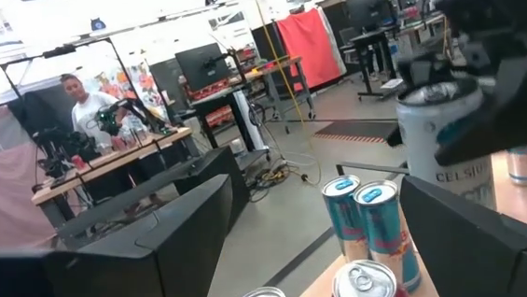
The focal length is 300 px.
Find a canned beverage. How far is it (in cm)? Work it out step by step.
Position in the image: (364, 281)
Endpoints: (333, 280), (396, 280)
Span in the image = 396 - 333 = 63 px
Actual span ≈ 5.2 cm
Distance from the camera = focal length · actual span / span in the image = 300 · 5.2 / 63 = 24.8 cm
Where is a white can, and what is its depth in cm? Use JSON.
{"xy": [434, 105], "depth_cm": 20.3}
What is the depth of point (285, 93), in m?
4.96
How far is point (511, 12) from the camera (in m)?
0.20
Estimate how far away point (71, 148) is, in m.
2.67
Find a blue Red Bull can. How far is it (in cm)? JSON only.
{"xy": [376, 194], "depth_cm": 34.4}
